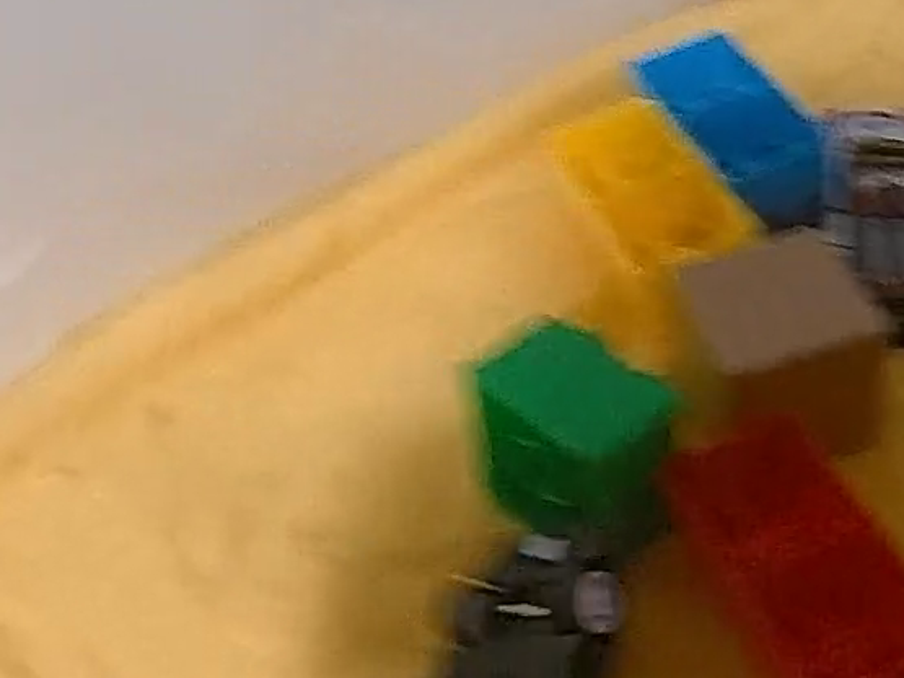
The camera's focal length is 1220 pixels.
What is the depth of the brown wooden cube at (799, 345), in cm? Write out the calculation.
True span ≈ 3.3 cm
Edges: (696, 365), (890, 329)
Span in pixels = √((890 − 696)² + (365 − 329)²) = 197 px
Distance from the camera = focal length × true span ÷ span in pixels = 1220 × 3.3 ÷ 197 = 20.4 cm
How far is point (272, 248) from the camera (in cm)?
25.7
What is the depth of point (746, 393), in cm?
19.2
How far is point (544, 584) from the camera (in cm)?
16.9
